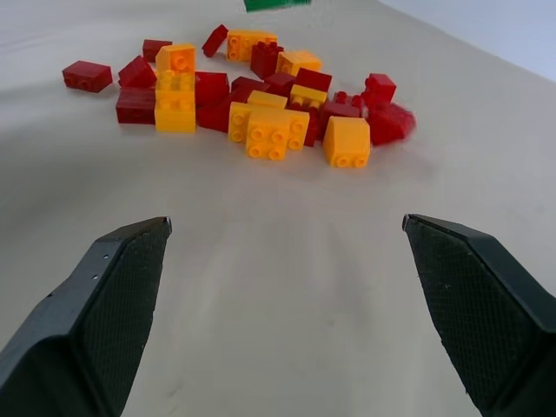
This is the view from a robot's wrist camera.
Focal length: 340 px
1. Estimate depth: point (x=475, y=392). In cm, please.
It's roughly 7 centimetres from the lens.
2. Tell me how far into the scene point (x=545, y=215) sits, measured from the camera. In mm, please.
Around 262 millimetres.
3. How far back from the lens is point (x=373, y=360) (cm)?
Looks like 16 centimetres.
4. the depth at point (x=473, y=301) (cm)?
Around 7 centimetres.
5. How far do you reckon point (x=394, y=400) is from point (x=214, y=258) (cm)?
approx 11 centimetres
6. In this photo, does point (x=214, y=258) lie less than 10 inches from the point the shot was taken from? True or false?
true
